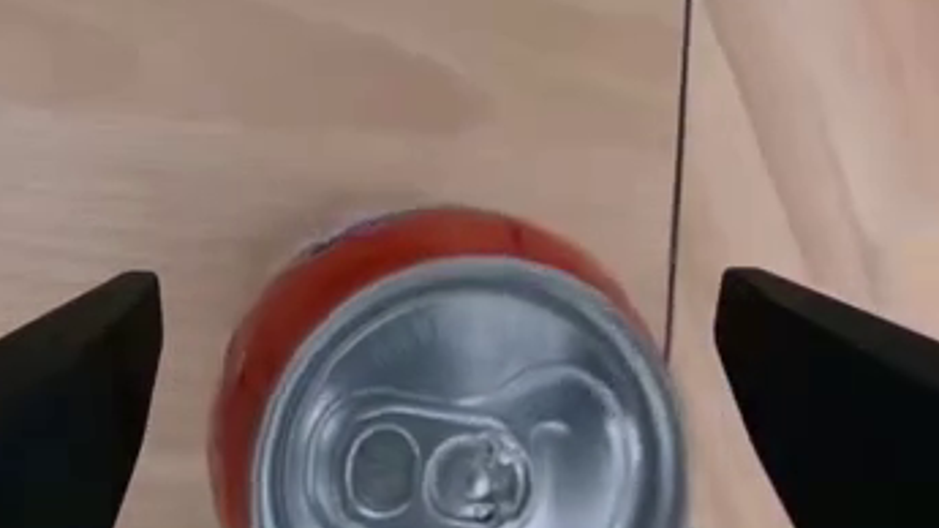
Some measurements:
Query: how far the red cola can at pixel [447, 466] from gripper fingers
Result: 23 mm
